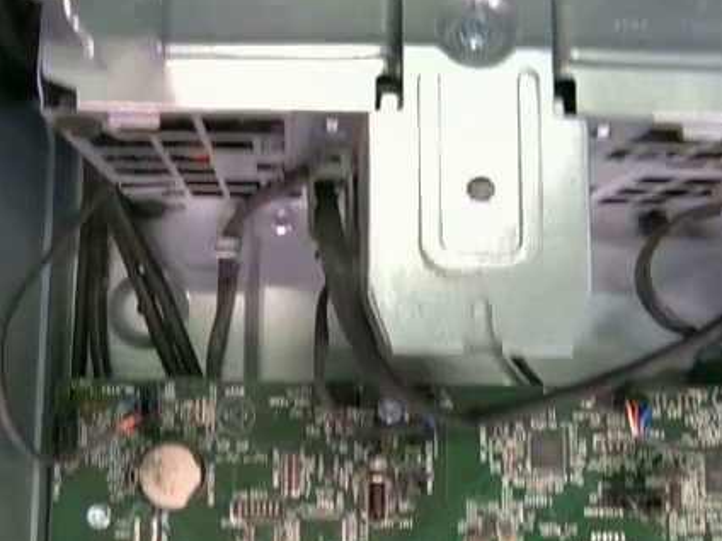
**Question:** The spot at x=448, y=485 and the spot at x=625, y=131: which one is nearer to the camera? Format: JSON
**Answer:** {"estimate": "spot at x=625, y=131"}

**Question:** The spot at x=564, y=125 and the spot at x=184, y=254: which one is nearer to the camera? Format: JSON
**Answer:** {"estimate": "spot at x=564, y=125"}

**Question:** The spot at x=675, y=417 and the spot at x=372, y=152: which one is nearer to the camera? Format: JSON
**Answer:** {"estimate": "spot at x=372, y=152"}

